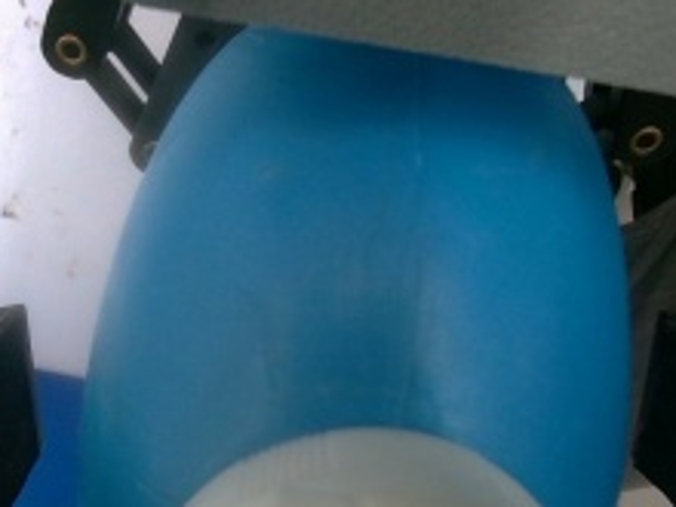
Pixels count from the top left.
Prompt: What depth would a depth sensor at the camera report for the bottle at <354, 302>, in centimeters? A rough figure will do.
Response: 7 cm

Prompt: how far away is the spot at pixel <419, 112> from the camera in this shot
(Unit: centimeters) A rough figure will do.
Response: 8 cm

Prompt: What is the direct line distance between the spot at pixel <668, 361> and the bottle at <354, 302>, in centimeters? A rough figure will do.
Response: 5 cm

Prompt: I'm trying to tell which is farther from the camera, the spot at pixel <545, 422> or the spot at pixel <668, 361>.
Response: the spot at pixel <668, 361>

